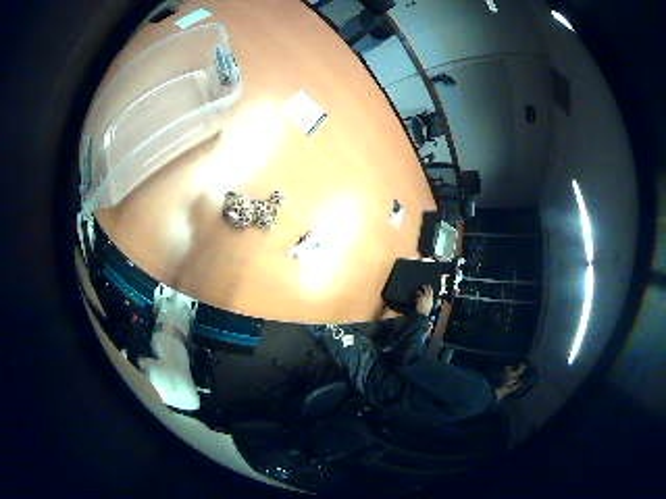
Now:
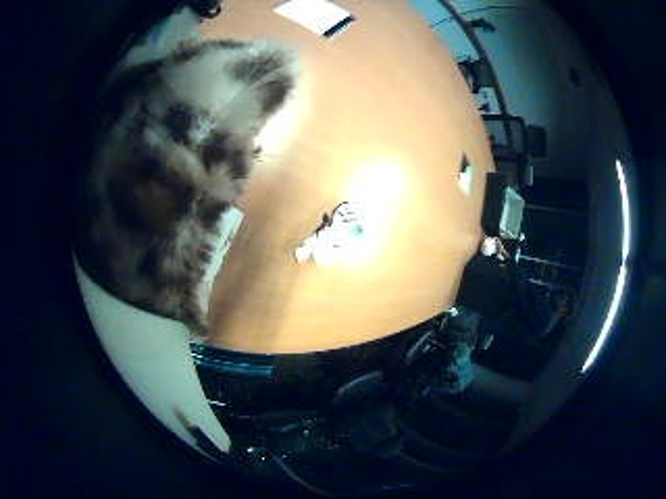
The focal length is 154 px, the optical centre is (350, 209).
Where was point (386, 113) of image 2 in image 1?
[336, 184]
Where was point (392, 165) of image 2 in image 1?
[337, 212]
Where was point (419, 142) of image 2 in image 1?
[357, 198]
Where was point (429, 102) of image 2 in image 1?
[369, 170]
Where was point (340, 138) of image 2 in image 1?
[311, 200]
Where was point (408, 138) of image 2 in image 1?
[349, 196]
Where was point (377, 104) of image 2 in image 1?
[332, 180]
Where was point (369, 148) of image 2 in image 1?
[325, 204]
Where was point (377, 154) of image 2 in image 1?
[329, 207]
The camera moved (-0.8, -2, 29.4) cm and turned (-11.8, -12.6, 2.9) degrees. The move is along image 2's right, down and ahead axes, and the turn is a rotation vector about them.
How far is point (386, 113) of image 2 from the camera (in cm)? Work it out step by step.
In image 1: (336, 184)
Lens distortion: too large to triangulate
Depth ~ 30.3 cm
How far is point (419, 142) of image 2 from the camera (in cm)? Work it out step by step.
In image 1: (357, 198)
Lens distortion: too large to triangulate
Depth ~ 37.6 cm
